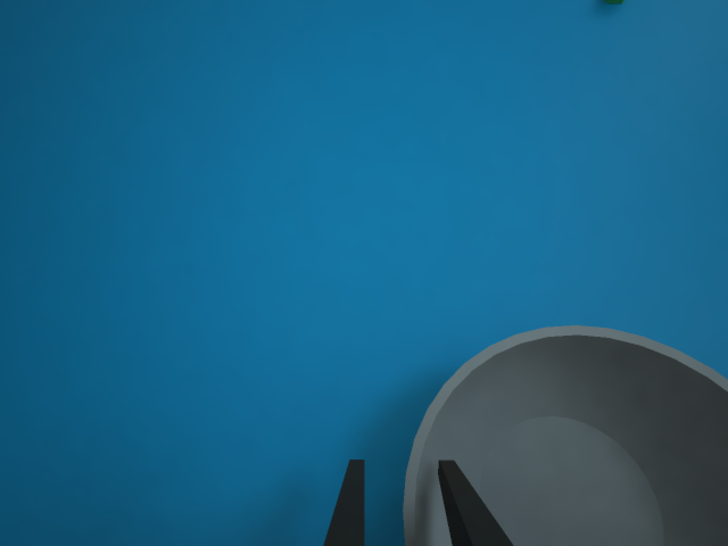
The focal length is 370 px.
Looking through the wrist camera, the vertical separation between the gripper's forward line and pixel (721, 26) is 168 mm up.
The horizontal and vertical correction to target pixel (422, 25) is 26 mm to the right and 184 mm up.
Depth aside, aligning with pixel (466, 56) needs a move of 50 mm to the right and 159 mm up.
